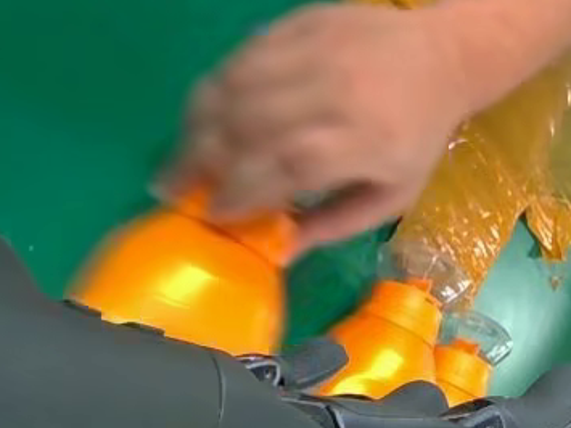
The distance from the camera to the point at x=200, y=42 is 14 inches.
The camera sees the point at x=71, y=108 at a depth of 13 inches.
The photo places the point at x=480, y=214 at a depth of 20 inches.
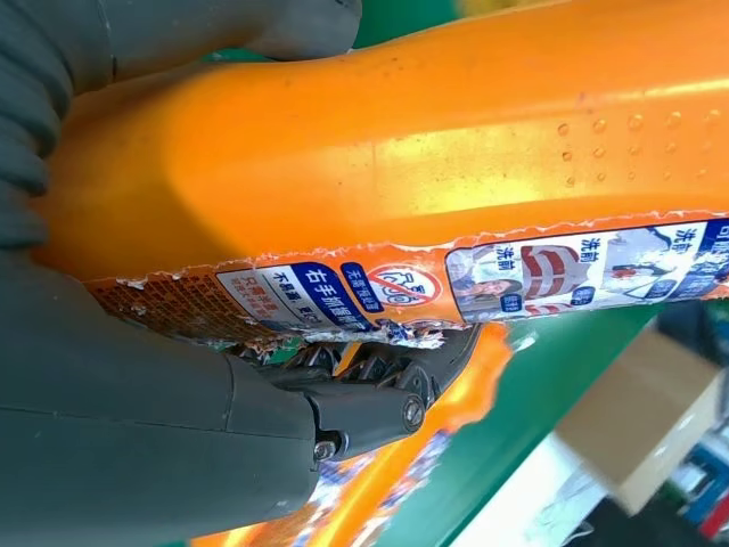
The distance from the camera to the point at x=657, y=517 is 65 inches.
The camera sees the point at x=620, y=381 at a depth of 27 inches.
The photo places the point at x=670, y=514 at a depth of 64 inches.
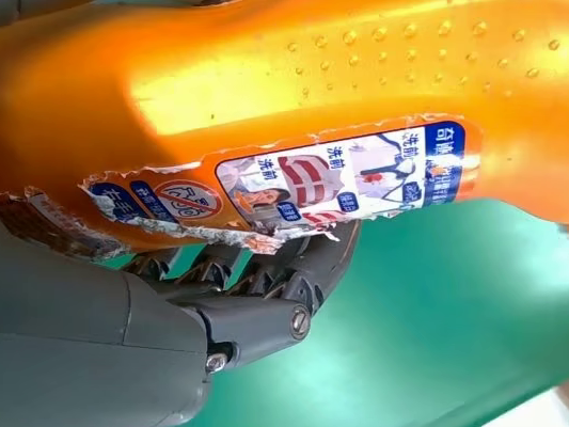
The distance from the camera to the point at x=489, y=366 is 20 inches.
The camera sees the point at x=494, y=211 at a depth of 14 inches.
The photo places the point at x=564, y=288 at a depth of 18 inches.
